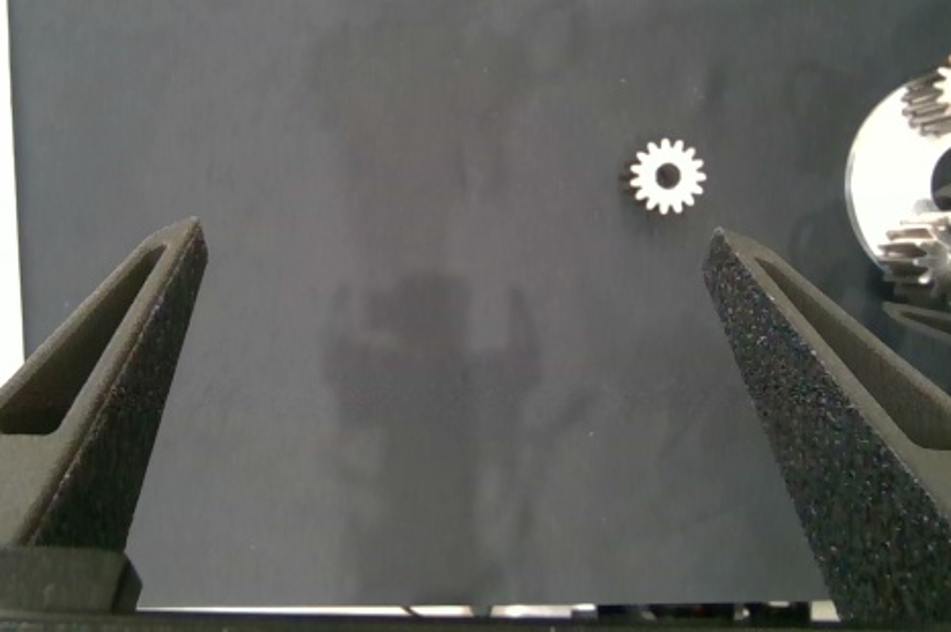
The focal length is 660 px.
Give your best guess for how wide the smaller gear at (x=670, y=176) is. In centimetres, please.

4.1

